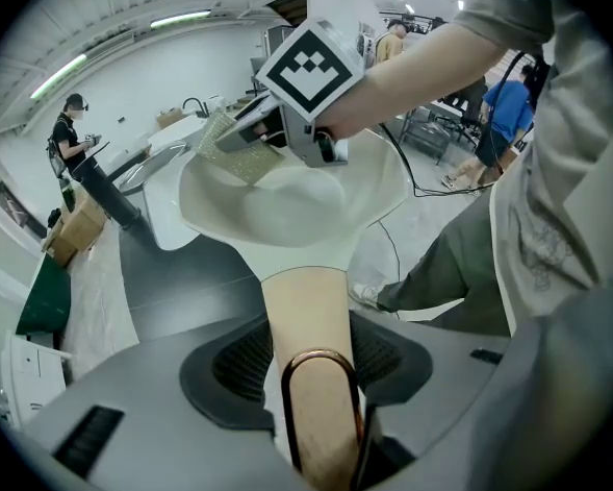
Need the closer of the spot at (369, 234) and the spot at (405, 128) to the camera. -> Should be the spot at (369, 234).
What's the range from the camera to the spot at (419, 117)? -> The spot at (419, 117) sits about 1.632 m away.
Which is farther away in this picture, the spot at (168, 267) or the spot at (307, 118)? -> Probably the spot at (168, 267).
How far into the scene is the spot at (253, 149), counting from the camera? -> Approximately 0.202 m.
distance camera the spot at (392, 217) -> It's 1.221 m away.
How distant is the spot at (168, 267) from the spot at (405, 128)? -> Straight line: 2.940 m.
